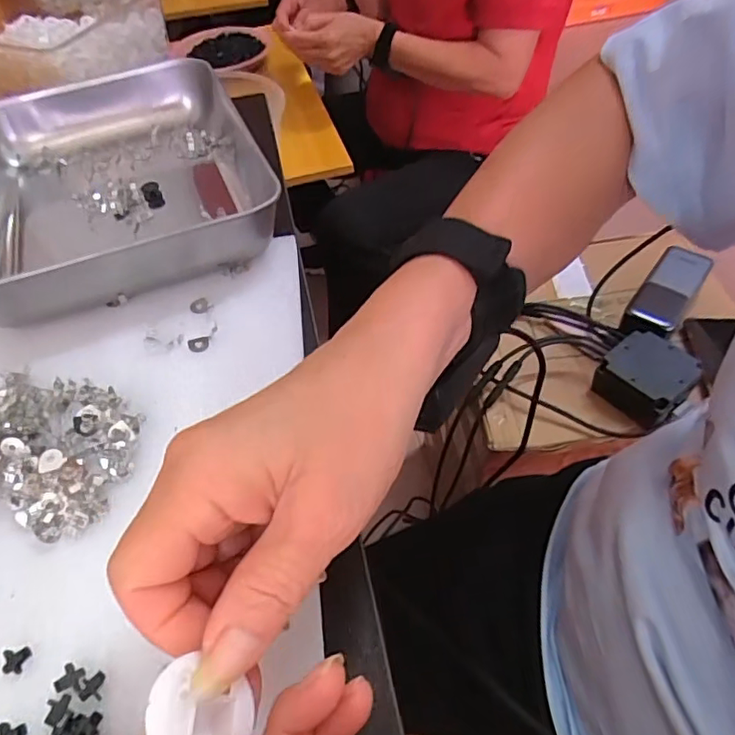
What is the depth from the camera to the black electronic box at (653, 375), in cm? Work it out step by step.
Edges: (609, 350), (681, 404)
Real size parallel to the image plane ≈ 9.5 cm
Size in pixels = sqrt((681 - 609)^2 + (404 - 350)^2) = 90 px
Focal length ≈ 570 px
Distance from the camera = focal length * real size / size in pixels = 570 * 9.5 / 90 = 60.2 cm
